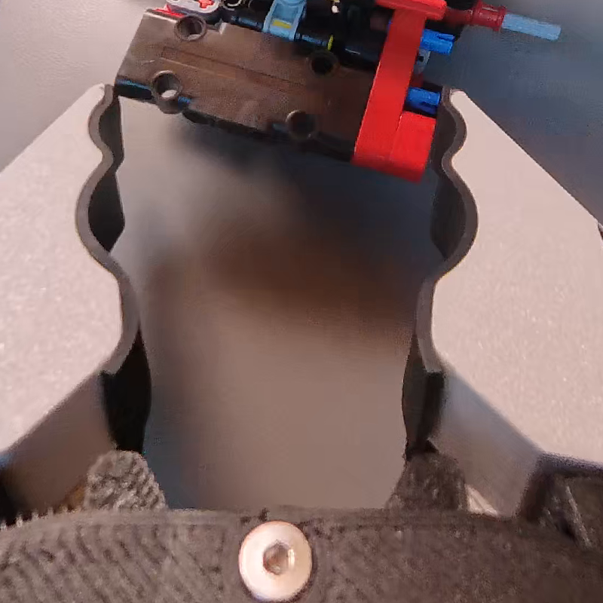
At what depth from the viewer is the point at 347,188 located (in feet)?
0.535

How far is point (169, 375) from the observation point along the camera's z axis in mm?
155

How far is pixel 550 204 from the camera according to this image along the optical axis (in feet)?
0.317

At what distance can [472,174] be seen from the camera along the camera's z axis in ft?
0.334

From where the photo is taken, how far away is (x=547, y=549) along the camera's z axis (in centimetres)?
5.9

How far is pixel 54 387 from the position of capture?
7.2 centimetres

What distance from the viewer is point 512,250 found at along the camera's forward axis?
89 millimetres

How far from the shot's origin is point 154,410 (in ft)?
0.505

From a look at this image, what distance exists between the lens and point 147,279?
0.519 ft
